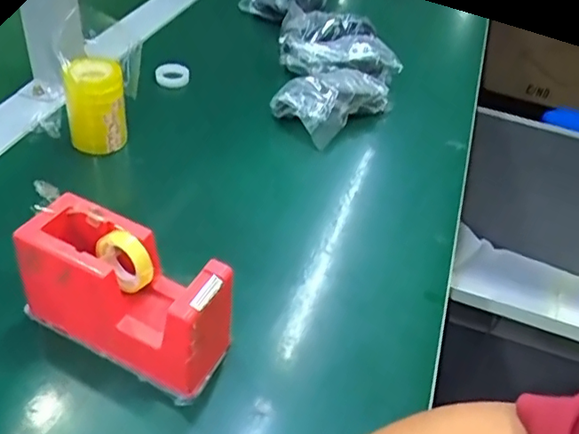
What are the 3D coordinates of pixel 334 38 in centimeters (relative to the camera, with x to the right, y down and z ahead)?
(5.8, -22.9, 76.5)

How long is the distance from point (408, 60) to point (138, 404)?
2240mm

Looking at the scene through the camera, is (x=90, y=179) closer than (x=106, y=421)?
No

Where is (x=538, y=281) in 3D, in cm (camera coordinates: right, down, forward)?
(41.4, 10.7, 98.7)

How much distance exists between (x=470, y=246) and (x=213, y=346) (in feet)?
2.398

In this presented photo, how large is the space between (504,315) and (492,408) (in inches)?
10.86

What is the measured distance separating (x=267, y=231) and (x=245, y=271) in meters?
0.088

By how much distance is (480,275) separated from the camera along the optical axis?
1.030 m

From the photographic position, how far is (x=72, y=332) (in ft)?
1.266

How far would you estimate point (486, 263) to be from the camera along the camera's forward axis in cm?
100.4

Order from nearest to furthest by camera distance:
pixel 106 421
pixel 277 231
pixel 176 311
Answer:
1. pixel 176 311
2. pixel 106 421
3. pixel 277 231

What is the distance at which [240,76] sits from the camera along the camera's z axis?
2.482 feet

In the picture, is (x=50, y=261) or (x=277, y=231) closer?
(x=50, y=261)

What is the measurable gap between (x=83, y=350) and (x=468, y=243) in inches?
29.56

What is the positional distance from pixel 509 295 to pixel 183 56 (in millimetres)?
670

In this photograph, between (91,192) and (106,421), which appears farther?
(91,192)

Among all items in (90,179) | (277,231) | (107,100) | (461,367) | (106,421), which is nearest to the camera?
(106,421)

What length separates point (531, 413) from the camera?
0.304m

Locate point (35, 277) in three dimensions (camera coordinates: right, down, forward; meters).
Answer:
(-0.157, 0.037, 0.368)

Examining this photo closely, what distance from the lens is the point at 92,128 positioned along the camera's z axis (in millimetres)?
533

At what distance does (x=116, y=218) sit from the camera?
1.222 feet

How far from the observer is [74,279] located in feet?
1.144

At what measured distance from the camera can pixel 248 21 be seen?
0.805 meters
